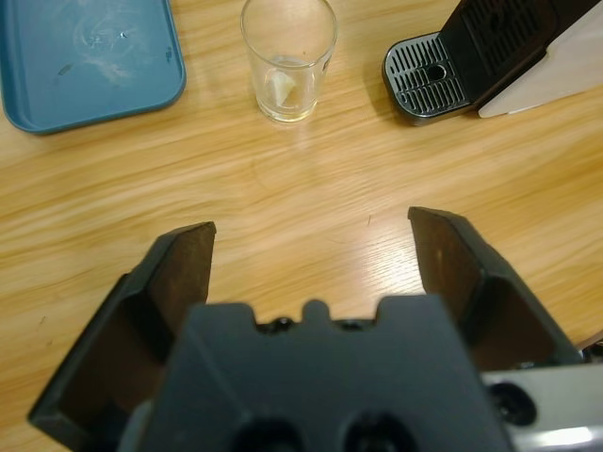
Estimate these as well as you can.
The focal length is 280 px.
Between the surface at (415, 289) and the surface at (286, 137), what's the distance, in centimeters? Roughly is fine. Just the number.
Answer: 20
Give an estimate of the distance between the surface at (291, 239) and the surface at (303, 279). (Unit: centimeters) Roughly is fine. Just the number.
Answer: 4
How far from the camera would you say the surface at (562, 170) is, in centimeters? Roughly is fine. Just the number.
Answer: 32
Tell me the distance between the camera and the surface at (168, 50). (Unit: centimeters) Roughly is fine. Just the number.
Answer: 28
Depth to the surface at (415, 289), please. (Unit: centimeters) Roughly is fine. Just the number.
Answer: 29
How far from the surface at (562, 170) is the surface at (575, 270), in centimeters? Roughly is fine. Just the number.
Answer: 11
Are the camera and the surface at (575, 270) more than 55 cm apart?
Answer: no
